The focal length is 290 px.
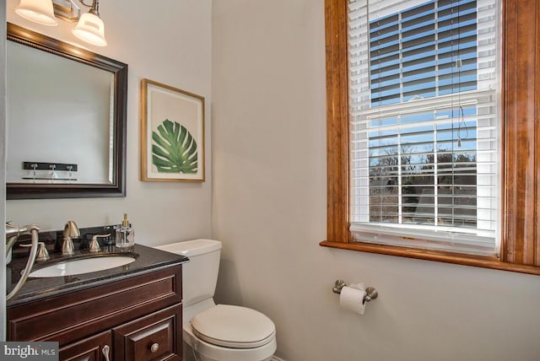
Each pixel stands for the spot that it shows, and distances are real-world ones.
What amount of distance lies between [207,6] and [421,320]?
2.38 meters

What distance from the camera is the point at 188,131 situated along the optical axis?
1961mm

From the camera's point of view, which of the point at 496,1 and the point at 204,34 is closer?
the point at 496,1

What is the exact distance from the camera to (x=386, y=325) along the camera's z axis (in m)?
1.40

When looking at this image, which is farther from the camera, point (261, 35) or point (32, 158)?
point (261, 35)

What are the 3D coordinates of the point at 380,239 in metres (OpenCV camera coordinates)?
(0.56, 0.30, 1.46)

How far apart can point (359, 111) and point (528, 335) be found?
1.17 meters

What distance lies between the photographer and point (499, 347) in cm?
114

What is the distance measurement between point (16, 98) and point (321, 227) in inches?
61.7

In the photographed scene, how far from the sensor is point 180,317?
4.25ft

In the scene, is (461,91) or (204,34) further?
(204,34)

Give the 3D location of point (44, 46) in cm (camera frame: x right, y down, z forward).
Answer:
(-105, -62, 134)

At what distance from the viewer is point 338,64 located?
1544 mm

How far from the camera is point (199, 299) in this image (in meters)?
1.74

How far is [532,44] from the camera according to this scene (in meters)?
1.08

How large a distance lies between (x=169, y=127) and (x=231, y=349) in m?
1.31

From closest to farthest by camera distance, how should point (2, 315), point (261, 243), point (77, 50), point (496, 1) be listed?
point (2, 315), point (496, 1), point (77, 50), point (261, 243)

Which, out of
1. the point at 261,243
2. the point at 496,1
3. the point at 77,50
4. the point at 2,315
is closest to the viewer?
the point at 2,315

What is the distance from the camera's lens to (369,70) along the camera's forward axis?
1.50 m

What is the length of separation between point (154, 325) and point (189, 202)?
925 millimetres

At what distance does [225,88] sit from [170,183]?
2.54 feet

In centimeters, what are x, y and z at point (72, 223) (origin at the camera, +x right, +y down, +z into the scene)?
(-91, 20, 133)

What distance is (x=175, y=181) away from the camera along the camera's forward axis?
6.17 ft
